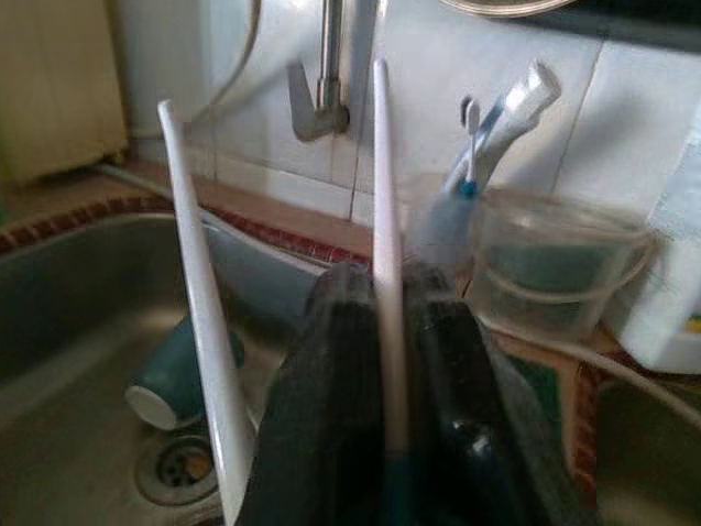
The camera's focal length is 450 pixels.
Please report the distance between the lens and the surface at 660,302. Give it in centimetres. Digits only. 30.2
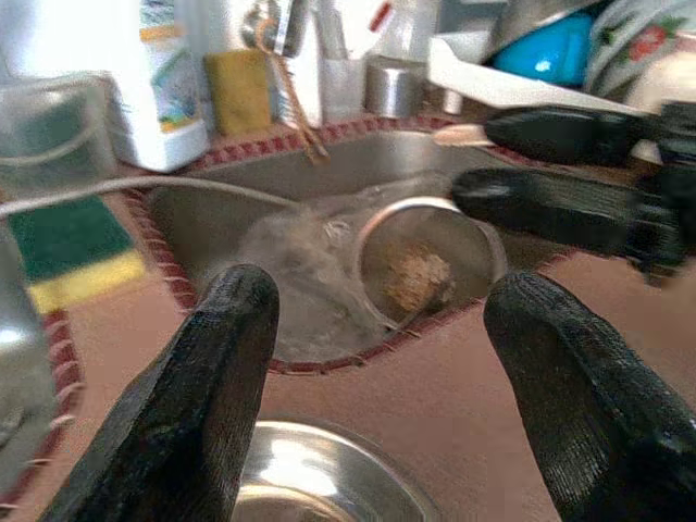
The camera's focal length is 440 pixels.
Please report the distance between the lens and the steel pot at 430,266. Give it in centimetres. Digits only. 53.8
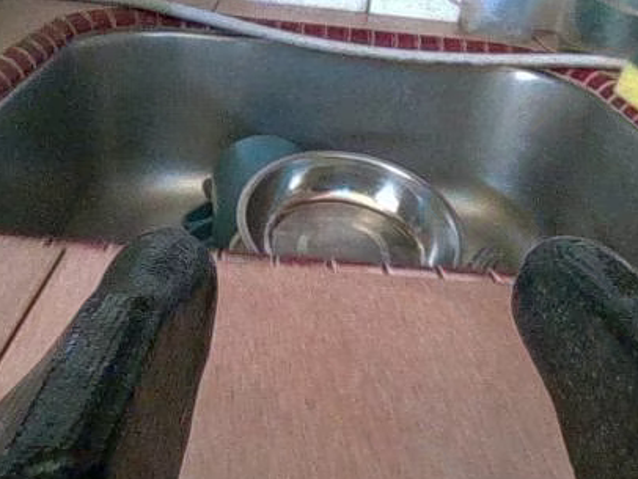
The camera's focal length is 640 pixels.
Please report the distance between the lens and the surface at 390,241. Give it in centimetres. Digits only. 42.5
